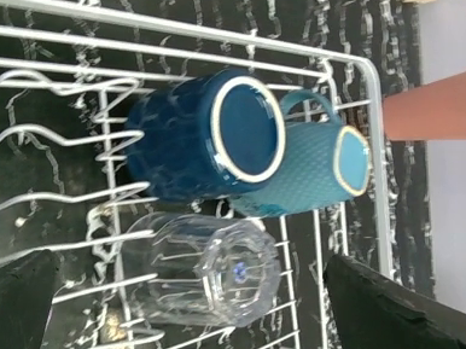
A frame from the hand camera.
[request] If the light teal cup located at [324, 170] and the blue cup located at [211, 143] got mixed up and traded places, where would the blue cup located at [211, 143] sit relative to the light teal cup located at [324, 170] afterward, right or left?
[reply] right
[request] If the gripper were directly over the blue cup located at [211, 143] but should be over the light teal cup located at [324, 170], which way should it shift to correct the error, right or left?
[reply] right
